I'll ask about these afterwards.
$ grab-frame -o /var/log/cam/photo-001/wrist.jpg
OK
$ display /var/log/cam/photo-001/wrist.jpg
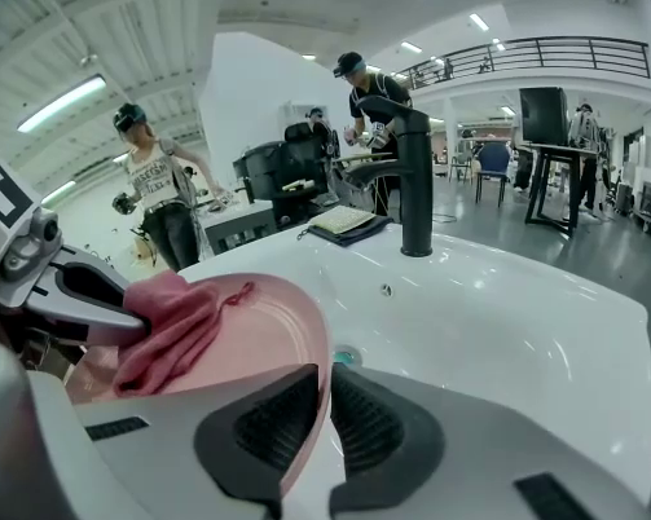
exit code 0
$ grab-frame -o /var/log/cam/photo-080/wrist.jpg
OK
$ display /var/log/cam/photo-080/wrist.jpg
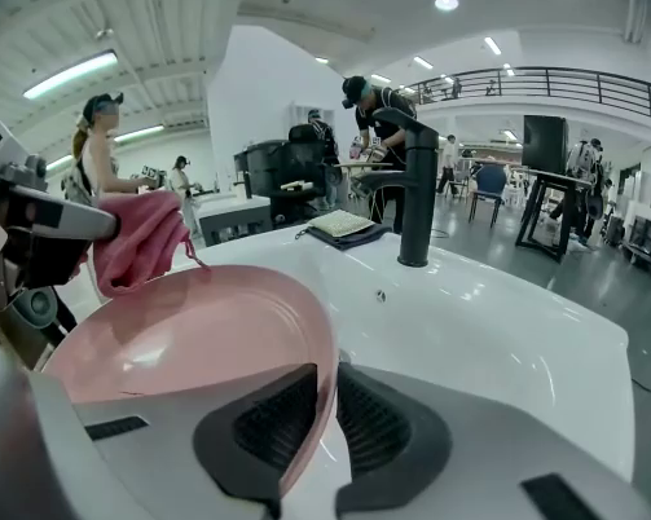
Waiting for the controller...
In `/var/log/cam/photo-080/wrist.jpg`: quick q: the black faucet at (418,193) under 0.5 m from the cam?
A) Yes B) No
A)
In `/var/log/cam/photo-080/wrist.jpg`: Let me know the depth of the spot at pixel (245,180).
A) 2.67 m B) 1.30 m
B)
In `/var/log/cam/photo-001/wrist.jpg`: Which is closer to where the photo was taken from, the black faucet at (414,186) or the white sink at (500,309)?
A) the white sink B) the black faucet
A)
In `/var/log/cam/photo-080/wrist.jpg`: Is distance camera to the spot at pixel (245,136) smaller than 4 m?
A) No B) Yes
B)
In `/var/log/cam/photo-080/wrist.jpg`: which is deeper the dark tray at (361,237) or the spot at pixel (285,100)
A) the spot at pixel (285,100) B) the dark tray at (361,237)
A)
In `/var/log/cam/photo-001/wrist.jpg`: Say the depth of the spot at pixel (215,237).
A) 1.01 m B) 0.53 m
A)
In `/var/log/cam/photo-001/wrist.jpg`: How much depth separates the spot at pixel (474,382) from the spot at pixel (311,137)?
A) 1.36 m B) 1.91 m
B)
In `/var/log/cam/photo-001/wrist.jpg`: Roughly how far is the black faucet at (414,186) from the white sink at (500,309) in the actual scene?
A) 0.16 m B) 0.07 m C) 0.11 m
A)
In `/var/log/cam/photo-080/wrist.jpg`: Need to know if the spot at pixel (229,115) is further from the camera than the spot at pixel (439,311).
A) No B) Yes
B)
